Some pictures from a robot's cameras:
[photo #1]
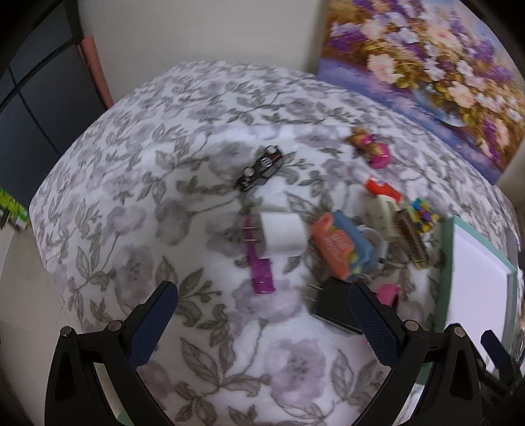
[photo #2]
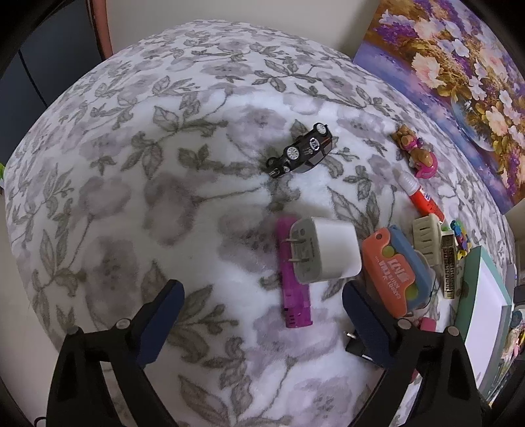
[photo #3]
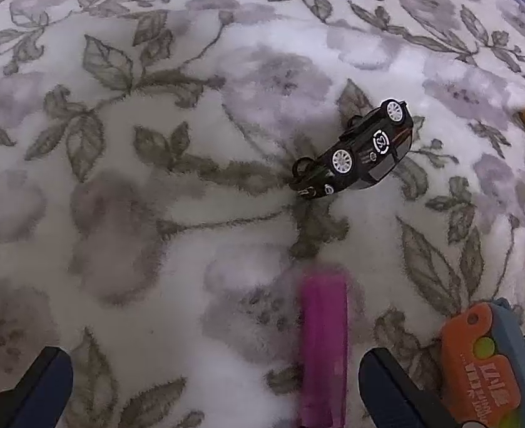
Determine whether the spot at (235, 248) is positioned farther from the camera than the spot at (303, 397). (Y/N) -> Y
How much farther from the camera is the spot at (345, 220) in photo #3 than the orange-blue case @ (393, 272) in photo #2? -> 2.5 inches
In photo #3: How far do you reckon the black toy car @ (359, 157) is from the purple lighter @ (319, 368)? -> around 3.5 inches
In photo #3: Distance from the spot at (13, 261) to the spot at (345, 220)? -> around 6.4 inches
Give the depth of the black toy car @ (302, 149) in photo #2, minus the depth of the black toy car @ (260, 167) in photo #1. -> -2.8 inches
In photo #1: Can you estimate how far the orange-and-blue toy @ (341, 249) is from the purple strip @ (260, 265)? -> around 3.0 inches
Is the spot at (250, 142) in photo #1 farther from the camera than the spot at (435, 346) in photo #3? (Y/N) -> Y
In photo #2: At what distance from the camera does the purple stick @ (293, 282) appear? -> around 5.2 inches
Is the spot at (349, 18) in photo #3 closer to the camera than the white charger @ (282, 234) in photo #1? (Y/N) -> N
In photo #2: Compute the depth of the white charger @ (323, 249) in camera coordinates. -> around 4.5 inches
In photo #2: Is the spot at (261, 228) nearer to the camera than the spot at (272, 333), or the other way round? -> the spot at (272, 333)
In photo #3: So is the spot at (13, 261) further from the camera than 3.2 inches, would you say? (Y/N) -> Y
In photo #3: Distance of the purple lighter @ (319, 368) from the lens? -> around 5.8 inches
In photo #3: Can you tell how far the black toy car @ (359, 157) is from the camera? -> around 6.4 inches
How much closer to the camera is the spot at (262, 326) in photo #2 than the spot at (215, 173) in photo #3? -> 2.1 inches
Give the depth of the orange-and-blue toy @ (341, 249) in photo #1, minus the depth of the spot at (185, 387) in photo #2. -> 2.5 inches
